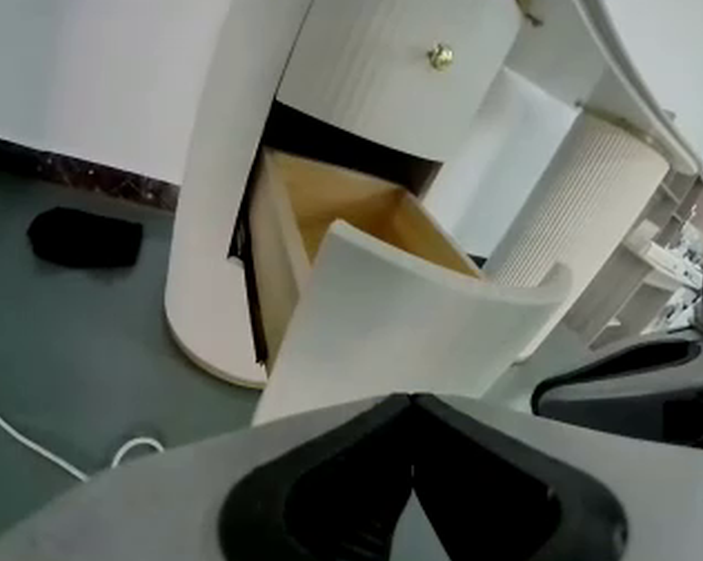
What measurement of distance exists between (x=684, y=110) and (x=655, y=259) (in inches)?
33.36

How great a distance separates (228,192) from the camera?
417 millimetres

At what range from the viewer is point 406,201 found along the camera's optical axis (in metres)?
0.501

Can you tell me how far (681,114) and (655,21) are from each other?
0.655m

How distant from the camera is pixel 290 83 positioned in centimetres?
32.1

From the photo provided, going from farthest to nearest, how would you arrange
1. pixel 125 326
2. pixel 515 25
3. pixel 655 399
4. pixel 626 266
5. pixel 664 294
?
pixel 664 294
pixel 626 266
pixel 125 326
pixel 515 25
pixel 655 399

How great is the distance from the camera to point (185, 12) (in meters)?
0.598

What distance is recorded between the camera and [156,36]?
0.617 m

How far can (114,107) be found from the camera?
2.286ft

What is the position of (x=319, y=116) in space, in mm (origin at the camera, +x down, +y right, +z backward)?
(-173, -38, -334)

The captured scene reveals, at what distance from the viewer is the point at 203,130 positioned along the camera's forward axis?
409mm

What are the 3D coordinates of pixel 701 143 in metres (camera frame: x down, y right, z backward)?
(-0.790, 2.161, -1.299)

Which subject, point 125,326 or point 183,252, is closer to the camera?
point 183,252

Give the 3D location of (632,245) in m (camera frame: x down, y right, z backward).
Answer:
(-0.119, 1.240, -1.177)

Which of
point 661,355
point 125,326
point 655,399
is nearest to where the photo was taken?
point 655,399

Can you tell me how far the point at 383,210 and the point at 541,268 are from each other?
59.5cm

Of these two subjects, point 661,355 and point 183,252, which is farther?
point 183,252

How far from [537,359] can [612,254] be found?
659 mm

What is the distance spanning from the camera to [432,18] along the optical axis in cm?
27.0

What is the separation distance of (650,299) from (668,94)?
1151 mm

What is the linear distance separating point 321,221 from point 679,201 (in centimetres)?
208.9

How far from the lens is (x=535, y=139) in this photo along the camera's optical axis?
1.039 meters
